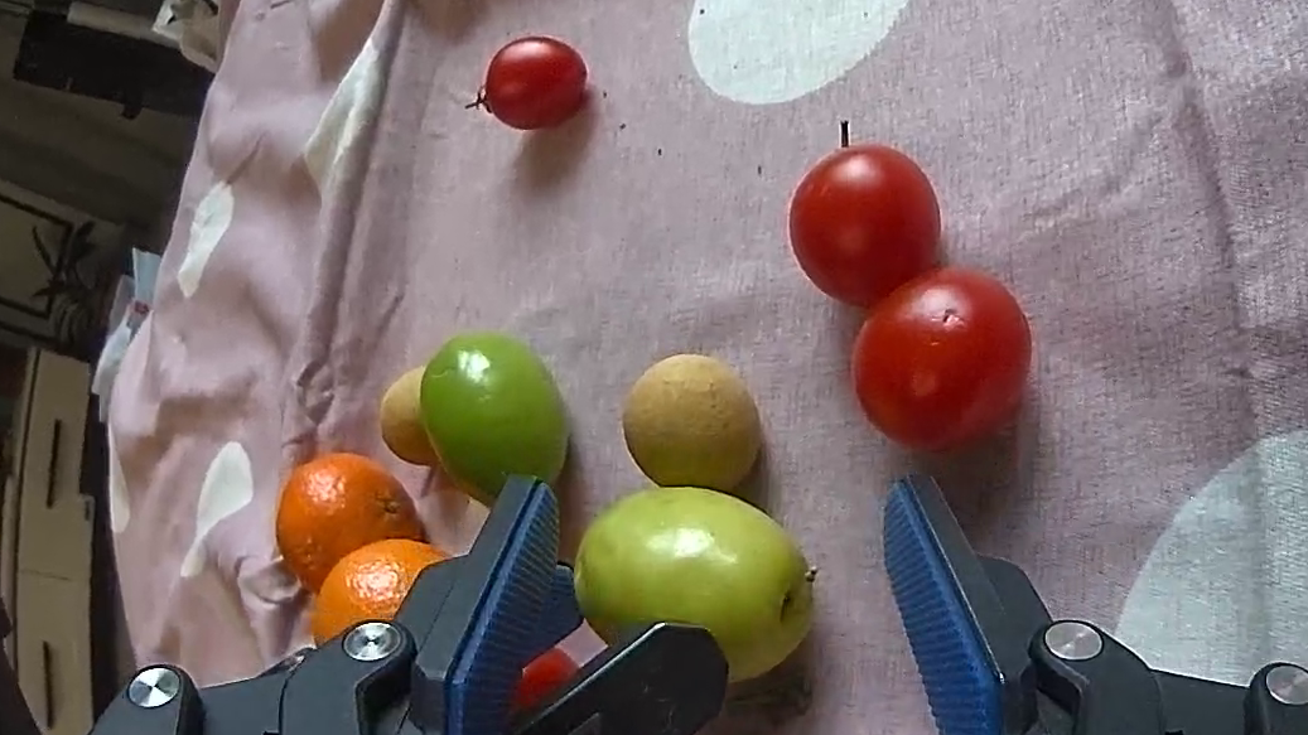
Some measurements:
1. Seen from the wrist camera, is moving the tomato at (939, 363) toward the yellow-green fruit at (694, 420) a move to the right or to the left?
left
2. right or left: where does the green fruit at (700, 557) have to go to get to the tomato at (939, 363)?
right
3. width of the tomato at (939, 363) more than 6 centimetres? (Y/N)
N
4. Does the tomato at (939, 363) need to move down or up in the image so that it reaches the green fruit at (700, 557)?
down
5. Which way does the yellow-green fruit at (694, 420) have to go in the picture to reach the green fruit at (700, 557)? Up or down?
down
